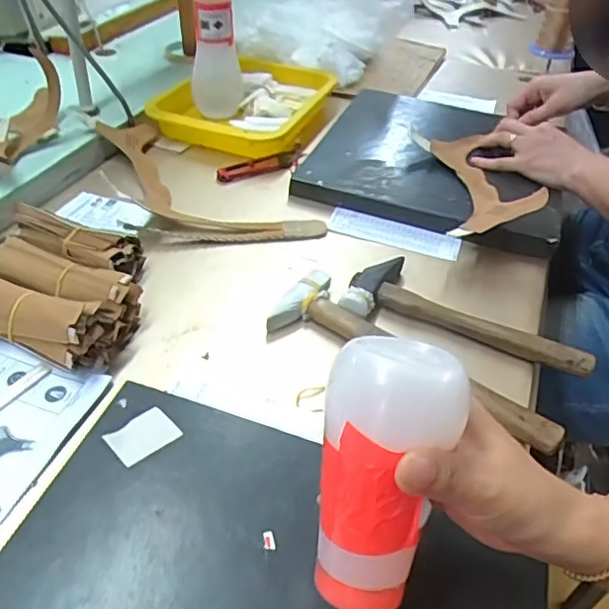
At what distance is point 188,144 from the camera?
2.479 ft

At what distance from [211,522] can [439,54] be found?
37.51 inches

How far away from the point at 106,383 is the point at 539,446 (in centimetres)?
32.9

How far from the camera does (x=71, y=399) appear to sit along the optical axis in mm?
440

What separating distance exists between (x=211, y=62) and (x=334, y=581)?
68.4cm

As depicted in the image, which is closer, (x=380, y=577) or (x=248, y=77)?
(x=380, y=577)

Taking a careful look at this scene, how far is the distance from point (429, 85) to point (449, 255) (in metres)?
0.437

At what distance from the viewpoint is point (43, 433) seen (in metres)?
0.416

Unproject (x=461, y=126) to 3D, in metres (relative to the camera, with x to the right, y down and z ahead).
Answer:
(0.214, -0.244, 0.798)

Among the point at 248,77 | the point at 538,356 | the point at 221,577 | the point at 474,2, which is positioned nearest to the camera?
the point at 221,577

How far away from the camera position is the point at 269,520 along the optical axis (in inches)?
14.10

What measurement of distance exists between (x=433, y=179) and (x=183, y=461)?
446 millimetres

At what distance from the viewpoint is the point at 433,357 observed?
273mm

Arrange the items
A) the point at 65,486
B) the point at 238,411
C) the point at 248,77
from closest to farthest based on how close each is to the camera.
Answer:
the point at 65,486
the point at 238,411
the point at 248,77

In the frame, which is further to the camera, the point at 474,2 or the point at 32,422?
the point at 474,2

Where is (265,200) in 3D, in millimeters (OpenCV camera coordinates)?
(-46, -123, 688)

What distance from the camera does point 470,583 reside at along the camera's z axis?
325 millimetres

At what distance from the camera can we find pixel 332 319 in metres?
0.510

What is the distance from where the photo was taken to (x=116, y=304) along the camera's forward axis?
18.55 inches

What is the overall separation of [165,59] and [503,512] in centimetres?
84.3

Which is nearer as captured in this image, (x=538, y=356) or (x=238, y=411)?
(x=238, y=411)

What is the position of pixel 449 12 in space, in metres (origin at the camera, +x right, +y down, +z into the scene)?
(0.311, -0.627, 1.252)

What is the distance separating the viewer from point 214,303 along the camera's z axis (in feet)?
1.747
